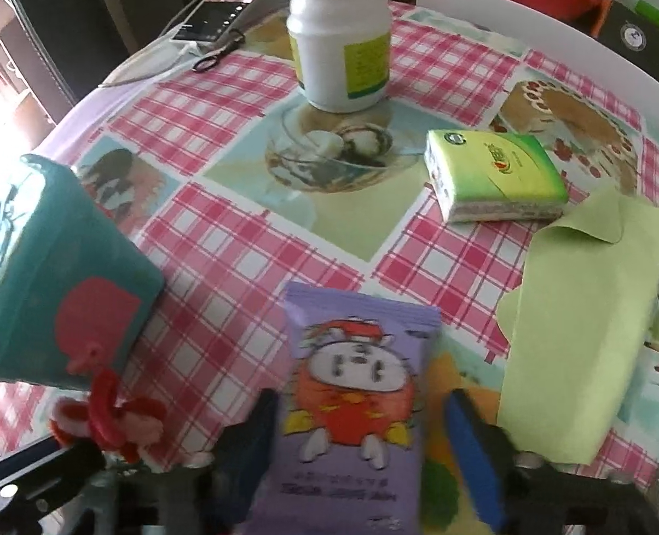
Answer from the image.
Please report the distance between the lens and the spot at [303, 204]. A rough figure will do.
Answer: It's roughly 16cm from the lens.
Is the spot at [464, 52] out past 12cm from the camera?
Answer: yes
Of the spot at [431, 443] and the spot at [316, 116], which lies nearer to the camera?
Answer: Should be the spot at [431, 443].
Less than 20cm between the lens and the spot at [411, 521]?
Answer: yes
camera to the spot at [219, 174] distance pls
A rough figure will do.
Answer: It's 18cm away.
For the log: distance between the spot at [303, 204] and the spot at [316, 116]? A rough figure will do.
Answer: My estimate is 7cm.
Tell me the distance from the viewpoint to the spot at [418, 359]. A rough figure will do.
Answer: Around 11cm.
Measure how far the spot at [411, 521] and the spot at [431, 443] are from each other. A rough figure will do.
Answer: Roughly 3cm.
